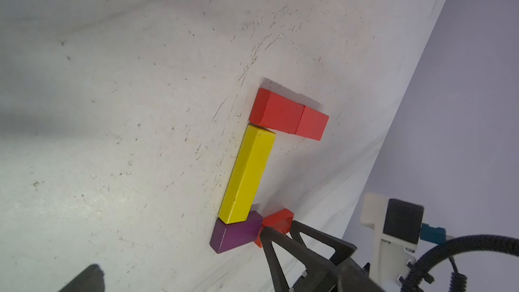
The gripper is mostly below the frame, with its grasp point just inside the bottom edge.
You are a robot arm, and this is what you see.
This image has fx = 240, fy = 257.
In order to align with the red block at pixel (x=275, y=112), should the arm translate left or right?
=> Right.
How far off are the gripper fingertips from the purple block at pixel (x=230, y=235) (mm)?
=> 142 millimetres.
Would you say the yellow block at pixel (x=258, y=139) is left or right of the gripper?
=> Right.
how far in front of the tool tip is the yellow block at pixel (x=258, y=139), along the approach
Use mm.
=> 128 millimetres.
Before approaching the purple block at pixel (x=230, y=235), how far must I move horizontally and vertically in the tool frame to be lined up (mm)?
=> Right: 7 millimetres / down: 93 millimetres.
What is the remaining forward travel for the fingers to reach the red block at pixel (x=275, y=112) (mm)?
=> 137 millimetres.
